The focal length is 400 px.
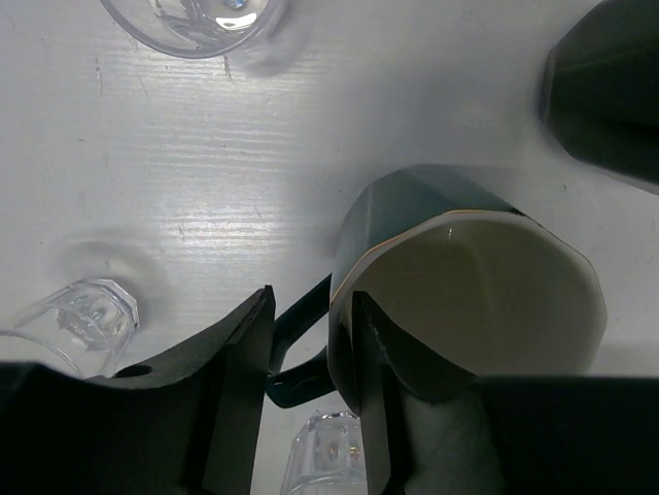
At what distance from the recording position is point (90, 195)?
221mm

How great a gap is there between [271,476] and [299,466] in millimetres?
38

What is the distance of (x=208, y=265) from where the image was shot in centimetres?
23.5

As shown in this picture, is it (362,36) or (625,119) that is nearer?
(625,119)

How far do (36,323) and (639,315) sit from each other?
1.188ft

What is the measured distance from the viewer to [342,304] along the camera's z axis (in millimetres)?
121

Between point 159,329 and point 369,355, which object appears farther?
point 159,329

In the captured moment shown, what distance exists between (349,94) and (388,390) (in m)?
0.170

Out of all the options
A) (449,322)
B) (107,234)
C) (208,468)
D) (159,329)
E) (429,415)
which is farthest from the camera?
(159,329)

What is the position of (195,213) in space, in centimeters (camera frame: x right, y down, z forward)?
(-7.4, -2.0, 22.4)

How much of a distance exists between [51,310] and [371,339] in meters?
0.221

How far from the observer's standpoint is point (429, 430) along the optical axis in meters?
0.047

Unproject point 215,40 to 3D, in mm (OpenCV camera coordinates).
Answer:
(-54, -100, 192)

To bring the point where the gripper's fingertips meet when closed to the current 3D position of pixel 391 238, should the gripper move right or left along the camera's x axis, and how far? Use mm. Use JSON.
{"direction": "right", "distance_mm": 23}

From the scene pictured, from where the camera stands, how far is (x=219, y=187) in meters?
0.218

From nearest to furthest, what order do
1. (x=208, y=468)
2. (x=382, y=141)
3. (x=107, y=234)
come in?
(x=208, y=468) → (x=382, y=141) → (x=107, y=234)

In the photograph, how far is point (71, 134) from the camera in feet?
0.686

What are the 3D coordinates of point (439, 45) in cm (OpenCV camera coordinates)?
(5.3, -9.8, 19.1)

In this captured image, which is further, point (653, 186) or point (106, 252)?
point (106, 252)

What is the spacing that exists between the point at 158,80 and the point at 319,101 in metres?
0.081

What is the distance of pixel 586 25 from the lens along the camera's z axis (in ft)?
0.511

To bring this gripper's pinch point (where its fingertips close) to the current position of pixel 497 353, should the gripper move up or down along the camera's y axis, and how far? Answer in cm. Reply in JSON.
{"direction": "down", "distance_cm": 2.2}

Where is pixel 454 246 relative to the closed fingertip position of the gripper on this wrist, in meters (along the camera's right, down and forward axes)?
(0.071, -0.019, 0.058)

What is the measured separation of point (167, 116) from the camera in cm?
20.5

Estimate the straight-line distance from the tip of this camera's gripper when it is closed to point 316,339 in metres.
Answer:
0.111

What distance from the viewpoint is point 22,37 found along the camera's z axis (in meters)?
0.193

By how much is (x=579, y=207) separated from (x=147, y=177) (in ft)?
0.776
